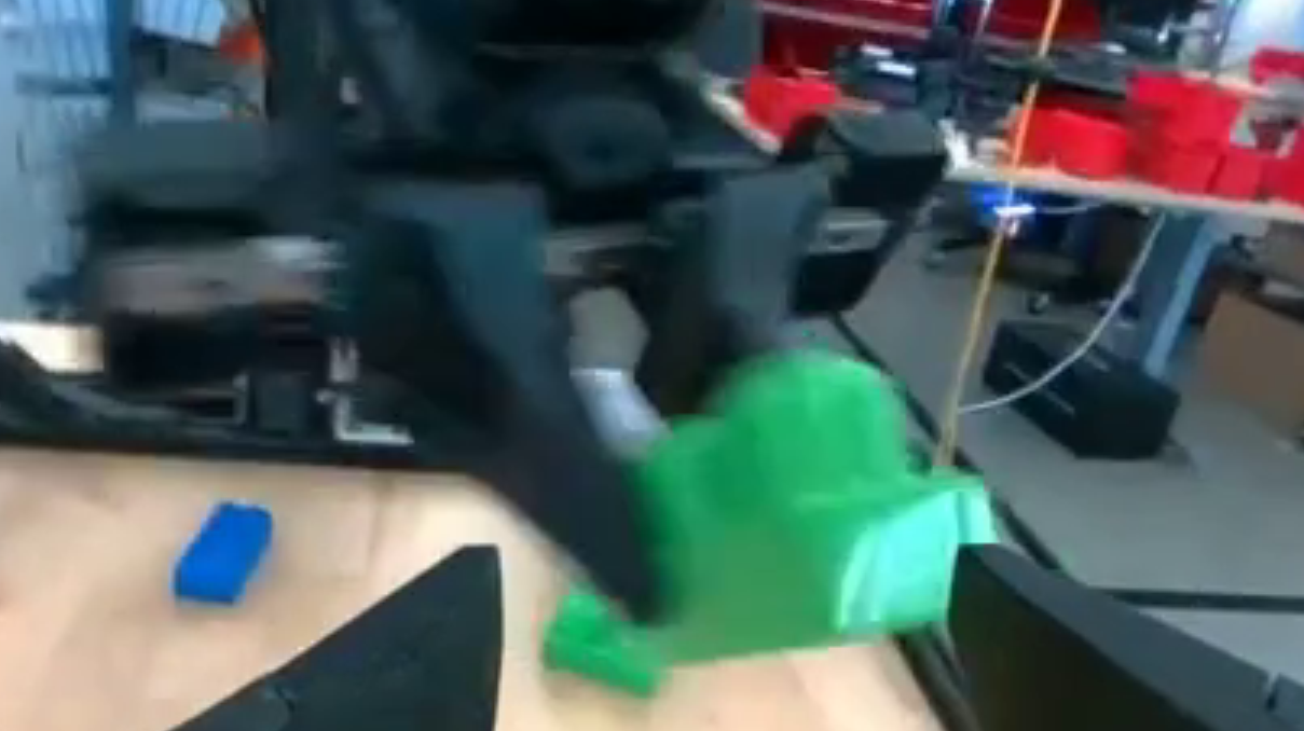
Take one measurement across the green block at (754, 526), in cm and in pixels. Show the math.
True size ≈ 4.0 cm
Edges: (720, 385), (785, 649)
Size in pixels = √((785 − 720)² + (649 − 385)²) = 272 px
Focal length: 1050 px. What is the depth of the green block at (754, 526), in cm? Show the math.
Distance from the camera = focal length × true size ÷ size in pixels = 1050 × 4.0 ÷ 272 = 15.4 cm
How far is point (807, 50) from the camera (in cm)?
377.0
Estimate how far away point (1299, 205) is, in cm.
264.7
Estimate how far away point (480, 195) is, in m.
0.185
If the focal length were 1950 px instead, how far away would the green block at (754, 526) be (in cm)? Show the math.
Distance from the camera = focal length × true size ÷ size in pixels = 1950 × 4.0 ÷ 272 = 28.7 cm
